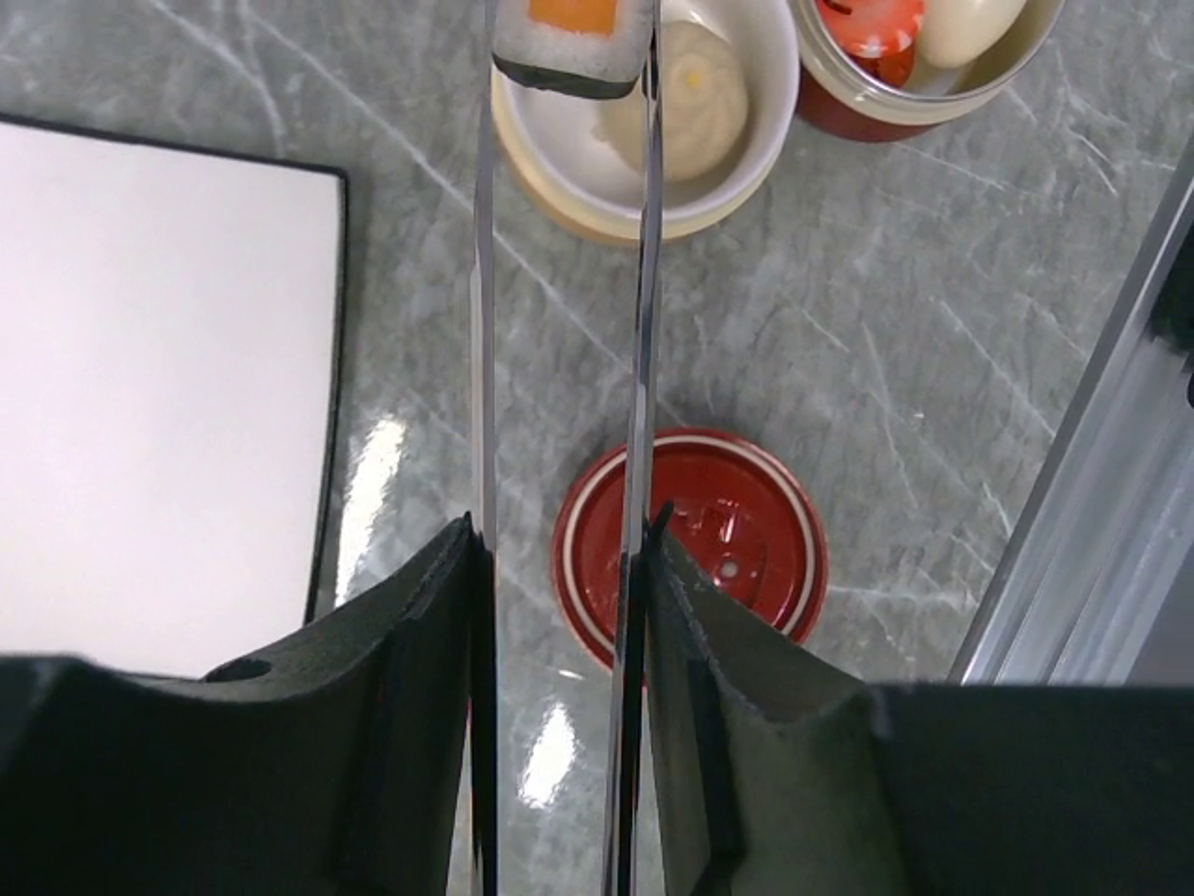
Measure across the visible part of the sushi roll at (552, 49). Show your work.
True size ≈ 3.6 cm
Opposite edges: (495, 49), (646, 49)
Size in pixels = 646 - 495 = 151 px
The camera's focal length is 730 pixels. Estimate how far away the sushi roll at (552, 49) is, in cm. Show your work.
Depth = focal length · true size / size in pixels = 730 · 3.6 / 151 = 17.4 cm
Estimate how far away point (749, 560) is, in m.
0.319
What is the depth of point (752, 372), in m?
0.336
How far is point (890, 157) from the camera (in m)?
0.331
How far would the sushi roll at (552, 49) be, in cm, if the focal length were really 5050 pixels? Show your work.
Depth = focal length · true size / size in pixels = 5050 · 3.6 / 151 = 120.4 cm
